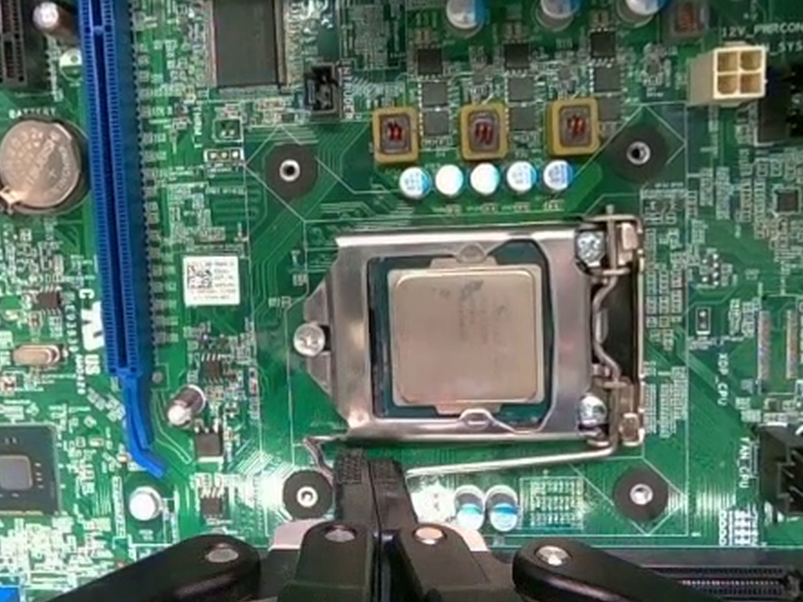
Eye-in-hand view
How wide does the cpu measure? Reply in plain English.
The estimated width of the cpu is 3.2 centimeters.
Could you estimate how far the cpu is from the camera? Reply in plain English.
Relative to the camera, the cpu sits at a depth of 15.5 centimeters.
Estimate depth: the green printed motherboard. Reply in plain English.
In camera coordinates, the green printed motherboard has a depth of 16.7 centimeters.
